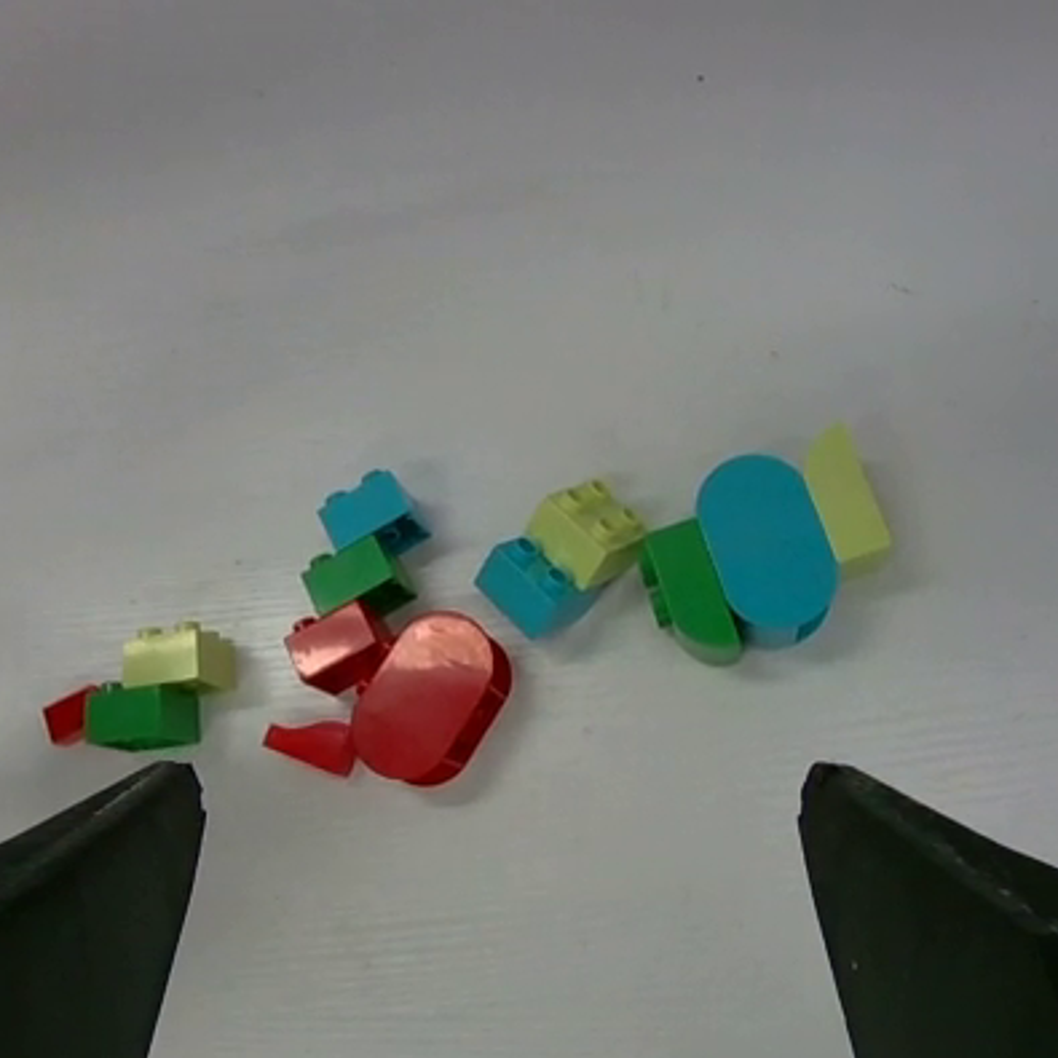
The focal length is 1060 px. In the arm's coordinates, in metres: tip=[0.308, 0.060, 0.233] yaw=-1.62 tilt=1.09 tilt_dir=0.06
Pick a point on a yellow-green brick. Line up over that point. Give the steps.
Yellow-green brick: at (585, 534)
Where the gripper would land: (638, 843)
Error right in the picture: about -0.012 m
Error up in the picture: about 0.104 m
Picture right, in the arm's axes = (cos(yaw), sin(yaw)) = (cos(-1.62), sin(-1.62)) = (-0.049, -0.999)
Picture up, in the arm's axes = (-sin(yaw), cos(yaw)) = (0.999, -0.049)
Move = error right * picture right + error up * picture up = -0.012 * (-0.049, -0.999) + 0.104 * (0.999, -0.049) = (0.104, 0.007) m
New position = tip + move = (0.308, 0.060) + (0.104, 0.007) = (0.412, 0.067) m
Distance to move = sqrt(0.104^2 + 0.007^2) = 0.104 m
Lined up before the move (within 0.02 m)? 0.104 >= 0.02, so no
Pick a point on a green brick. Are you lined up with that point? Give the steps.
Green brick: at (357, 574)
Where the gripper would land: (638, 843)
Error right in the picture: about -0.096 m
Error up in the picture: about 0.096 m
Picture right, in the arm's axes = (cos(yaw), sin(yaw)) = (cos(-1.62), sin(-1.62)) = (-0.049, -0.999)
Picture up, in the arm's axes = (-sin(yaw), cos(yaw)) = (0.999, -0.049)
Move = error right * picture right + error up * picture up = -0.096 * (-0.049, -0.999) + 0.096 * (0.999, -0.049) = (0.101, 0.091) m
New position = tip + move = (0.308, 0.060) + (0.101, 0.091) = (0.409, 0.151) m
Distance to move = sqrt(0.101^2 + 0.091^2) = 0.136 m
Lined up (within 0.02 m)? 0.136 >= 0.02, so no
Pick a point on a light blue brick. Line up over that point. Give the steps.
Light blue brick: at (523, 587)
Where the gripper would land: (638, 843)
Error right in the picture: about -0.034 m
Error up in the picture: about 0.086 m
Picture right, in the arm's axes = (cos(yaw), sin(yaw)) = (cos(-1.62), sin(-1.62)) = (-0.049, -0.999)
Picture up, in the arm's axes = (-sin(yaw), cos(yaw)) = (0.999, -0.049)
Move = error right * picture right + error up * picture up = -0.034 * (-0.049, -0.999) + 0.086 * (0.999, -0.049) = (0.088, 0.030) m
New position = tip + move = (0.308, 0.060) + (0.088, 0.030) = (0.396, 0.090) m
Distance to move = sqrt(0.088^2 + 0.030^2) = 0.093 m
Lined up before the move (within 0.02 m)? 0.093 >= 0.02, so no
